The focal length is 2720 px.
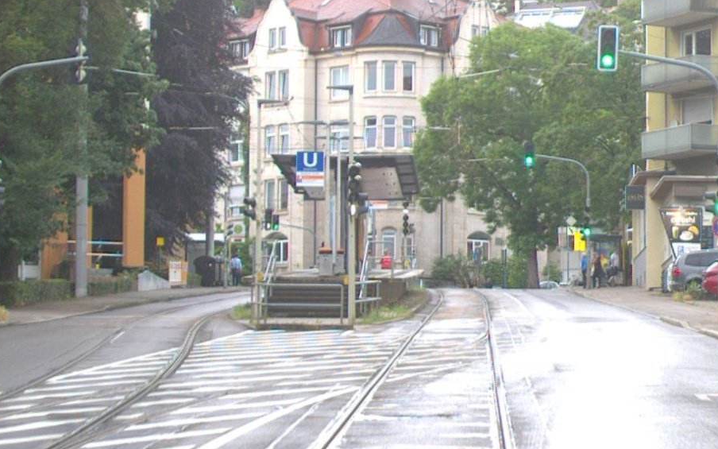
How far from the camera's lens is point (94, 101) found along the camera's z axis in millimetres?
75133

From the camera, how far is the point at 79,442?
2199 cm

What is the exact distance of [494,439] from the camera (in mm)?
22044

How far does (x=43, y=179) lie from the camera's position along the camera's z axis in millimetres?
72801

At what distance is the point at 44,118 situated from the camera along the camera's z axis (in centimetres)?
7399

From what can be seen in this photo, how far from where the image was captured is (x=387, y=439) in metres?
22.0

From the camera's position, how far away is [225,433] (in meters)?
22.9

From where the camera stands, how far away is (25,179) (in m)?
72.3
